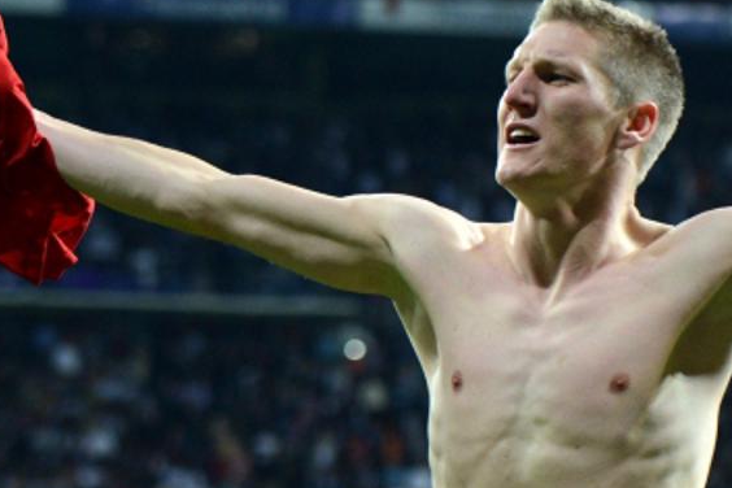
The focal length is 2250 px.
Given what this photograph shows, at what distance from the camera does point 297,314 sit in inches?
1230

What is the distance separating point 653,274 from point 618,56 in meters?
0.44

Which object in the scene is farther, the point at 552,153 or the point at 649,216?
the point at 649,216

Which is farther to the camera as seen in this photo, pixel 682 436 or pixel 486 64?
pixel 486 64

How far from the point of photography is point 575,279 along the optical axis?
14.4 feet

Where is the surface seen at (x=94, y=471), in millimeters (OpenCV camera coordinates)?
(-3514, 2951, 29274)

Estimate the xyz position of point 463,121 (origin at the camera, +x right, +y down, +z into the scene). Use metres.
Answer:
(1.47, -1.83, 33.66)

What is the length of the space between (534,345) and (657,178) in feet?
94.5

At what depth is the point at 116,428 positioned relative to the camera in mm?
29937

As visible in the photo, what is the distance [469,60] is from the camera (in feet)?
107

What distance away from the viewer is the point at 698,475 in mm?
4237

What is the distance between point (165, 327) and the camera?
3166cm

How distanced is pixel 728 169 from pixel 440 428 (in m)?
29.0

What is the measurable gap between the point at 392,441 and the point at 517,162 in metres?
25.6

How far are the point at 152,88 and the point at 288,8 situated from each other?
10.8 ft

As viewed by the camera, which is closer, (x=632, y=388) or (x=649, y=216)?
(x=632, y=388)

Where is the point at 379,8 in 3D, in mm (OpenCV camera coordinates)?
(191, -3210, 30843)

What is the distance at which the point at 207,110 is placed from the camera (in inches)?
1316

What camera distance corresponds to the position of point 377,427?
97.8 feet

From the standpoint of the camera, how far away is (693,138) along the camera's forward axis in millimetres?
33377

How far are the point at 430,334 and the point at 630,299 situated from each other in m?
0.47
